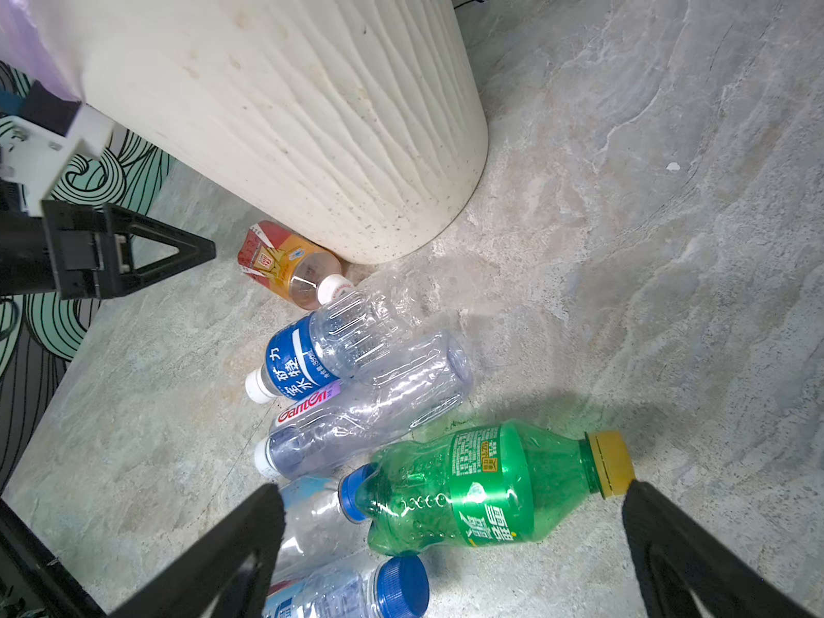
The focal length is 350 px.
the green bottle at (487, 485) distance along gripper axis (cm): 6.1
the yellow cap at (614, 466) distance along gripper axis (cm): 6.2
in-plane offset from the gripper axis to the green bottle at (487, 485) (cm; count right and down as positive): +2.0, +7.4
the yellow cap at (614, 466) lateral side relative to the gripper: right
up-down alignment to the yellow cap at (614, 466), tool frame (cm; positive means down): +6.2
